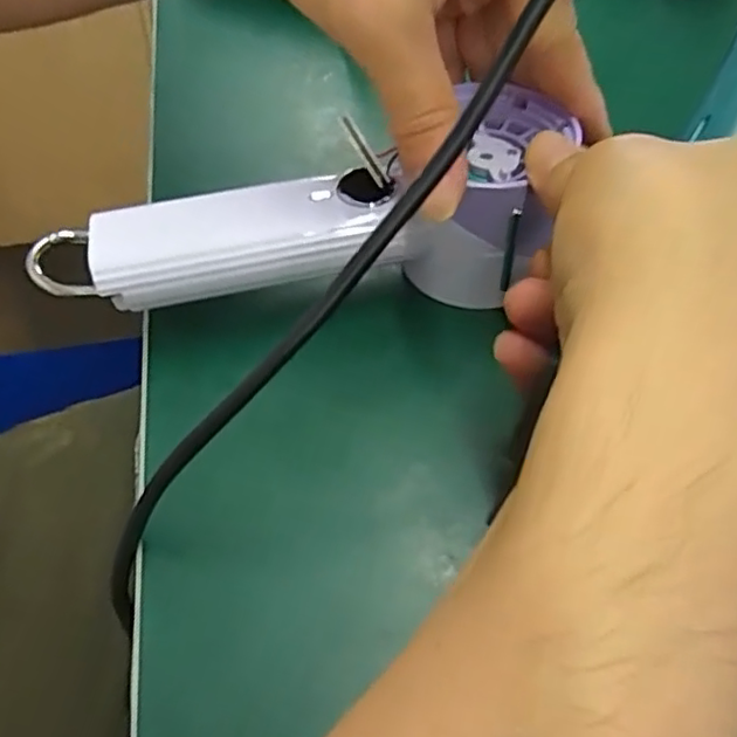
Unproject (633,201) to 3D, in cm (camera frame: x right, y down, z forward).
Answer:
(5.2, -3.3, 14.0)

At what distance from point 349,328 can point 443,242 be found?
50mm

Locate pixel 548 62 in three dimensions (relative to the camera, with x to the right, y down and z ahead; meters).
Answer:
(0.061, -0.105, 0.243)

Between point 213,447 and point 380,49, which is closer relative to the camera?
point 380,49

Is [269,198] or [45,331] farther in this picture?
[45,331]

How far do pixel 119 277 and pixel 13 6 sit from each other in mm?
146

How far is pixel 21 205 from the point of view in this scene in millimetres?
588

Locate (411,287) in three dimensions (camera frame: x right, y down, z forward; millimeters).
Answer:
(17, -32, 283)

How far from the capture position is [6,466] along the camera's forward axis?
406mm

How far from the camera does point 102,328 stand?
0.839m

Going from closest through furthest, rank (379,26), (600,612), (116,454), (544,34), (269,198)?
1. (600,612)
2. (379,26)
3. (544,34)
4. (269,198)
5. (116,454)

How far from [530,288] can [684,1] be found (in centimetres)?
34.4

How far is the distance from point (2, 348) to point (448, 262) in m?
0.751

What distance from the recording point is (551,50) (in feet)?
0.780

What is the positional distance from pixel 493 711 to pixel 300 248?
0.183 m

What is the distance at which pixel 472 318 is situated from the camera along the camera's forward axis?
274mm

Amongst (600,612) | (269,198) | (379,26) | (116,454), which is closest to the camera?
(600,612)

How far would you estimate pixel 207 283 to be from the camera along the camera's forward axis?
0.249 metres

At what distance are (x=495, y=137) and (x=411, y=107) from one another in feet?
0.198

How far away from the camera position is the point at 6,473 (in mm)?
403

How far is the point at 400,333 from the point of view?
0.894 feet

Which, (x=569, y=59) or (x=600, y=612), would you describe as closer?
(x=600, y=612)

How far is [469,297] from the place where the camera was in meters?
0.272
